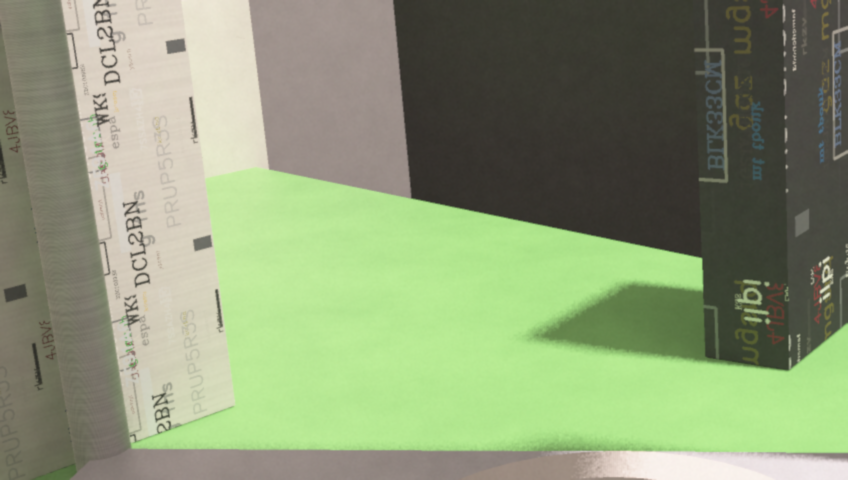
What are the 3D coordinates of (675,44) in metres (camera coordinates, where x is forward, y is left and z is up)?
(0.919, -0.179, 0.139)

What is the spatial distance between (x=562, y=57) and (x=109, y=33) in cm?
57.0

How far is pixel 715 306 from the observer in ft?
1.818

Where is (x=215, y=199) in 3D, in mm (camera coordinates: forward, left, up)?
(975, 157, 31)

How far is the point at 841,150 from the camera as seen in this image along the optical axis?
564 millimetres

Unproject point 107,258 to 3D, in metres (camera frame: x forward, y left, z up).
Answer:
(0.508, 0.124, -0.007)

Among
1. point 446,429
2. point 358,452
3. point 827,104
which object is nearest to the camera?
point 358,452

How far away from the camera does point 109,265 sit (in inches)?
20.04

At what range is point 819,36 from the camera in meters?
0.533

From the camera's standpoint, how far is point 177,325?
1.748 ft

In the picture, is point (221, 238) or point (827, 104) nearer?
point (827, 104)

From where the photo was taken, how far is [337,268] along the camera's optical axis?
2.485 feet

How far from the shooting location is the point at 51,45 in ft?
1.463

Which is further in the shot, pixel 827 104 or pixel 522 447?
pixel 827 104

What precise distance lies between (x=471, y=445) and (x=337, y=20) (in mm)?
3336

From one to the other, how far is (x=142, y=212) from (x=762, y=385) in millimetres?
261

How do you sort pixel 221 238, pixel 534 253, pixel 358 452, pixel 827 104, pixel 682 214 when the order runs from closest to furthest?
pixel 358 452, pixel 827 104, pixel 534 253, pixel 221 238, pixel 682 214

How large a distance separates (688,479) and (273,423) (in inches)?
9.98

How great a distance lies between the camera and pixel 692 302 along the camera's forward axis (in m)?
0.639

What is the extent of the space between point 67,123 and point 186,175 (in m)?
0.079

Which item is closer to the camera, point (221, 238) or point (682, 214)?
point (221, 238)

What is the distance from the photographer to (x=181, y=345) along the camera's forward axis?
0.535 meters

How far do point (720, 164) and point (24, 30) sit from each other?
10.99 inches
